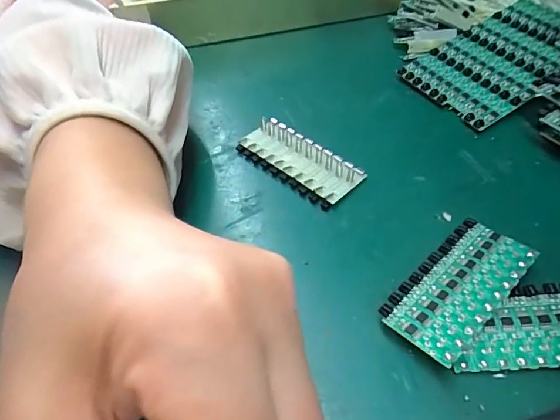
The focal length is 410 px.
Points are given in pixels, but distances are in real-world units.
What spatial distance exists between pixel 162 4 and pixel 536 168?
0.300m

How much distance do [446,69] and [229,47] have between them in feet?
0.598

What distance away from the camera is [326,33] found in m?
0.375

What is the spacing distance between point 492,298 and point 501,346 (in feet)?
0.068

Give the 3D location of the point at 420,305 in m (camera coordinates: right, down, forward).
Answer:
(0.063, 0.043, 0.186)

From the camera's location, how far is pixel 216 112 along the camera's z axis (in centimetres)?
44.7

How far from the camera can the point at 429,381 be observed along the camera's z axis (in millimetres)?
174

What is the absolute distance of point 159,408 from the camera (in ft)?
0.250

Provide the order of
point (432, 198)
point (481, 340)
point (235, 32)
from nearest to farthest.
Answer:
point (481, 340) → point (432, 198) → point (235, 32)

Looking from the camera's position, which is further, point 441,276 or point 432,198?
point 432,198

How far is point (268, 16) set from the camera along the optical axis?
355 mm

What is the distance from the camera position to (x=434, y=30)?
33.0 cm

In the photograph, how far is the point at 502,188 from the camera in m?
0.242

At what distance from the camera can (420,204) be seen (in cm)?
23.9

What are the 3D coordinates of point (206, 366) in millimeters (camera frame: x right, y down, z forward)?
(-14, 29, 77)

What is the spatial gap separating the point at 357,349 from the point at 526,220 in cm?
12.3

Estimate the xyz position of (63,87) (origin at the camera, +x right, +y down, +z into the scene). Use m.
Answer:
(-0.090, -0.051, 0.173)

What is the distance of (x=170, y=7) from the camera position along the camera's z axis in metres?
0.344

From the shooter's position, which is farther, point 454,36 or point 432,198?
point 454,36

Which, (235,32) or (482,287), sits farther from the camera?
(235,32)

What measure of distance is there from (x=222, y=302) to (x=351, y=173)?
175 mm

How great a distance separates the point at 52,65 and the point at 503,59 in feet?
0.949

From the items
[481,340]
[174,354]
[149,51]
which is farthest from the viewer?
[149,51]
